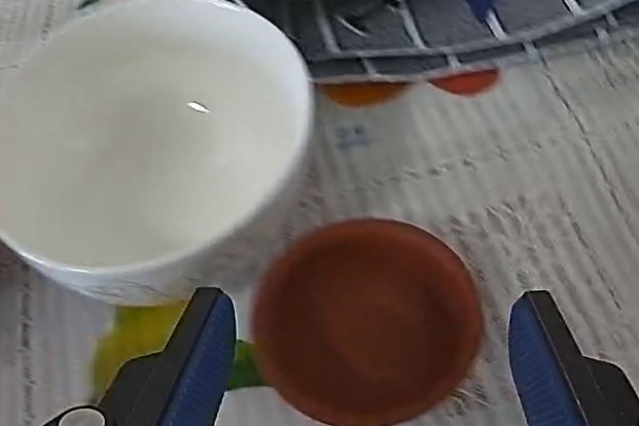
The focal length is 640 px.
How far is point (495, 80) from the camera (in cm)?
29.0
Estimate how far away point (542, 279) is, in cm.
22.8
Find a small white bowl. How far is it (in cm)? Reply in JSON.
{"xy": [140, 158], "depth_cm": 24.9}
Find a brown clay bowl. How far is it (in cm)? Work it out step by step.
Pixel: (368, 321)
Edge pixels: (253, 342), (480, 304)
Size in pixels = sqrt((480 - 253)^2 + (342 - 304)^2) = 230 px
Real size ≈ 7.1 cm
Depth = focal length * real size / size in pixels = 640 * 7.1 / 230 = 19.8 cm
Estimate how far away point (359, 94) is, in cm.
28.5
